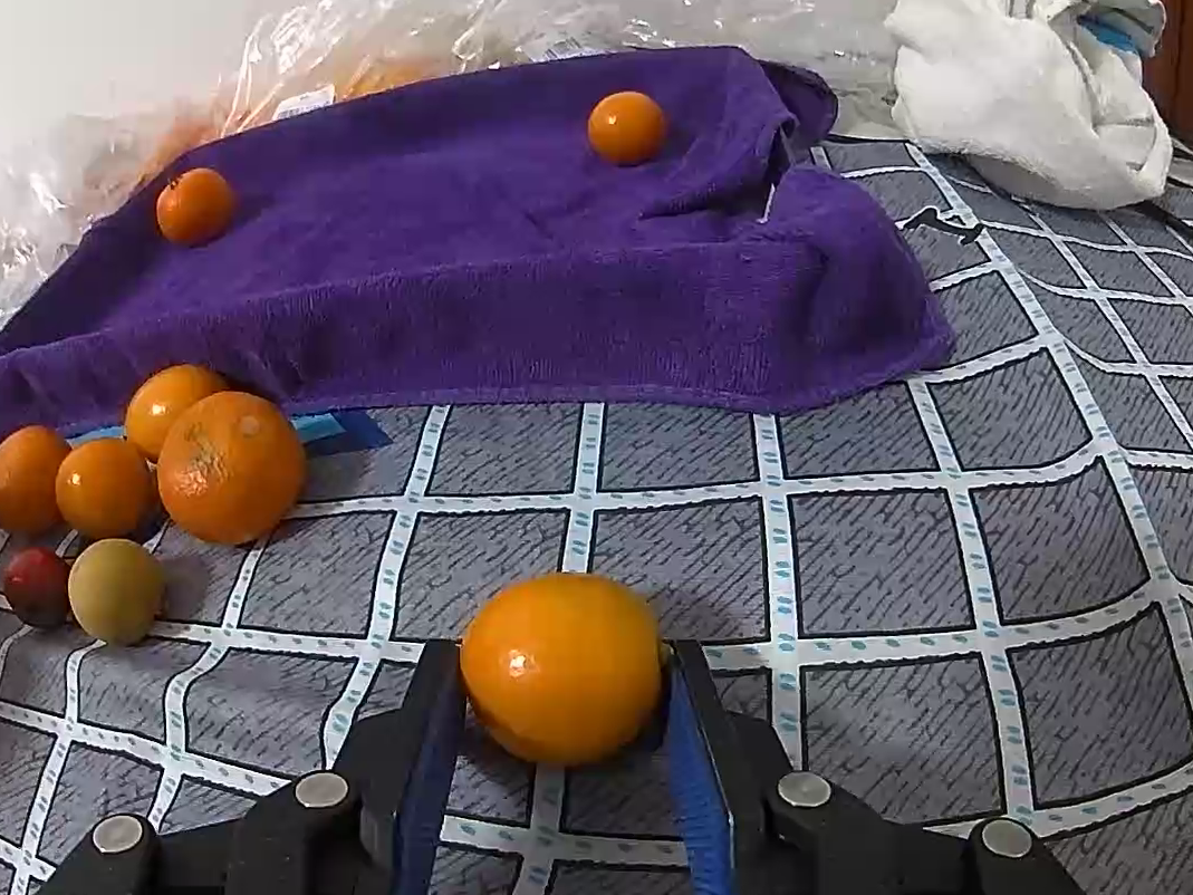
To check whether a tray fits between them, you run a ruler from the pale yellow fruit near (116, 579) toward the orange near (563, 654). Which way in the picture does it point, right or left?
right
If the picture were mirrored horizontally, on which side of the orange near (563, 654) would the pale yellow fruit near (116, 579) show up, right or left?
right
